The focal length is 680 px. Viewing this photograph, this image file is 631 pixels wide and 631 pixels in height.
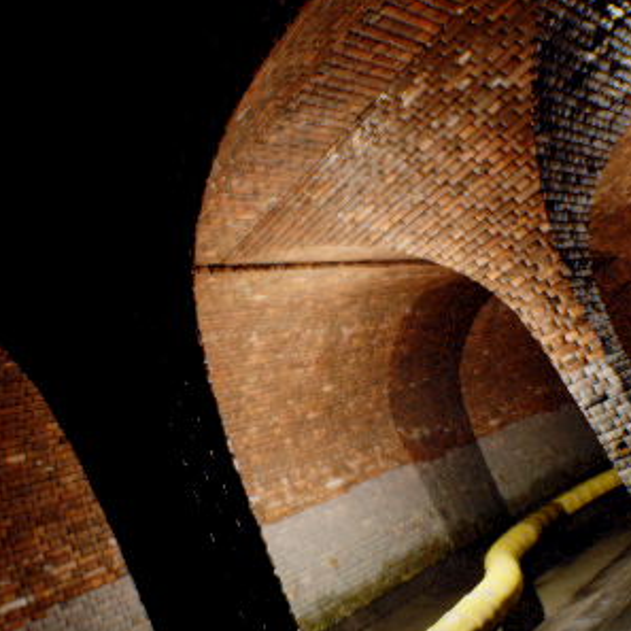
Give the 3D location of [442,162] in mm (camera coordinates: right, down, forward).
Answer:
(1162, -1378, 6430)

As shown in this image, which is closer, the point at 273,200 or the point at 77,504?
the point at 273,200

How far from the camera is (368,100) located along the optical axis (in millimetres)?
5740

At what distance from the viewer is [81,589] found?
7.19m

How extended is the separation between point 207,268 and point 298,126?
2063 mm

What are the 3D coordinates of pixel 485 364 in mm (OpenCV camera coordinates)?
(3585, 1076, 14438)

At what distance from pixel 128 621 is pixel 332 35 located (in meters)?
6.31

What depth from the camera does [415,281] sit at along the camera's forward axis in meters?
10.5

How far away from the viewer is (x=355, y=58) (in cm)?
517

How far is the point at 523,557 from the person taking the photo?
433 inches

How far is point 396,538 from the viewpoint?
10616 mm

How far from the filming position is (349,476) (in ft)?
34.8

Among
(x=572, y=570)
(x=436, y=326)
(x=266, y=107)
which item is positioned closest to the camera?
(x=266, y=107)

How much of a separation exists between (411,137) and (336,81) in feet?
3.73

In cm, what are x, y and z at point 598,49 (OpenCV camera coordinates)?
(247, -230, 627)

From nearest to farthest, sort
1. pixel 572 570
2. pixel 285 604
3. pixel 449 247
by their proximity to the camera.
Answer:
1. pixel 285 604
2. pixel 449 247
3. pixel 572 570

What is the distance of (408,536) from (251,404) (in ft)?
11.8

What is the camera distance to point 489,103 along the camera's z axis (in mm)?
5959

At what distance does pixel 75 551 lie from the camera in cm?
733

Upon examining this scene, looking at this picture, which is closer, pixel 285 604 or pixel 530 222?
pixel 285 604

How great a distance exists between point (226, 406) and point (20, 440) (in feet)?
9.38

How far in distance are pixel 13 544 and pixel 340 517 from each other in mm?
4820

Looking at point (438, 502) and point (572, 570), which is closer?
point (572, 570)
